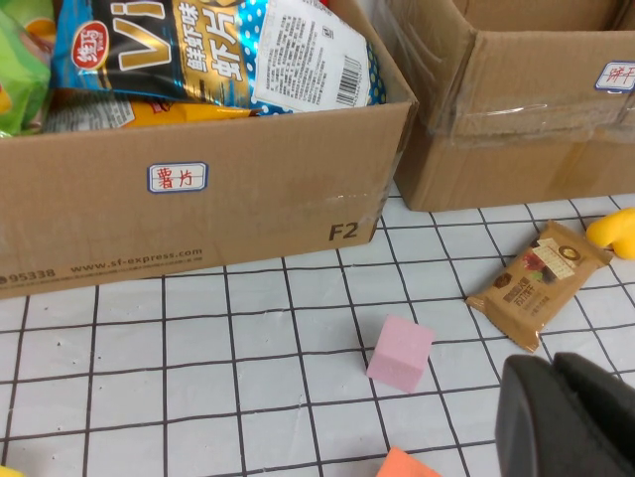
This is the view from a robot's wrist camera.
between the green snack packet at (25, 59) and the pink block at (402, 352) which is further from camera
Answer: The pink block
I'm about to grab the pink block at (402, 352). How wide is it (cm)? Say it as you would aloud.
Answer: Three centimetres
